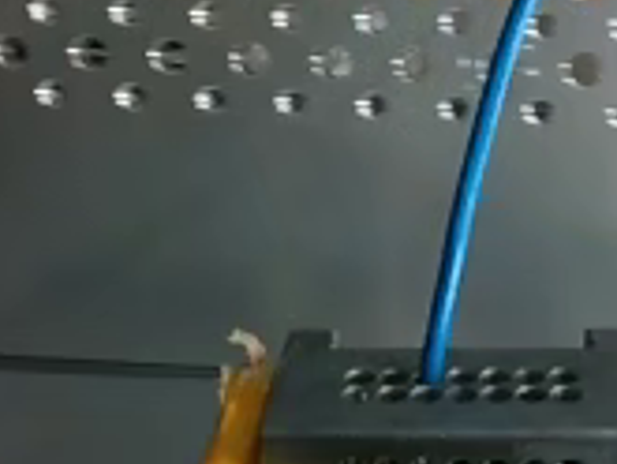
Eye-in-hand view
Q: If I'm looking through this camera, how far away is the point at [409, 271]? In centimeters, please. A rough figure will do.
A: 28
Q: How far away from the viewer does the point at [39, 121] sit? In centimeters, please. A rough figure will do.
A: 29
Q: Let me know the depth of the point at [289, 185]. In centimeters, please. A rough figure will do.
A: 28
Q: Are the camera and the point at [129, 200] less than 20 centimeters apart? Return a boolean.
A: false
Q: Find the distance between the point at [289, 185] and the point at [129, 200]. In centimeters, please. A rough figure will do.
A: 4
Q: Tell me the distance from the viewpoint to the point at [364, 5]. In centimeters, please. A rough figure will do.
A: 27
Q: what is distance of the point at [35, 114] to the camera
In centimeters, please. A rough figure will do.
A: 29
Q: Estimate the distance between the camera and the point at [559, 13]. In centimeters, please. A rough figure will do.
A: 26
